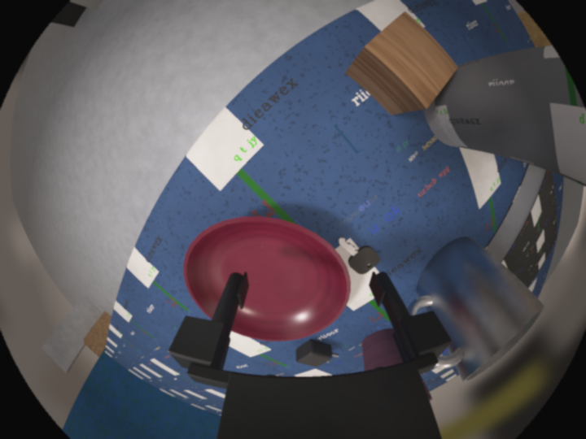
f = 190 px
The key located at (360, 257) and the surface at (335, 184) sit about 62 mm from each other.
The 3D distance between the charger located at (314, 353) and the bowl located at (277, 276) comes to 110 mm.
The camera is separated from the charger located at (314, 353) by 178 mm.
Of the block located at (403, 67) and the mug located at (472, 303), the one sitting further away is the mug.
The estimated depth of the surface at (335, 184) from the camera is 127 mm.
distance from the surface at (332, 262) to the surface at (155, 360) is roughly 496 mm
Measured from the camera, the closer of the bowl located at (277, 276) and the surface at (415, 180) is the surface at (415, 180).
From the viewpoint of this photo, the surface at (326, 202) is 132 mm away.
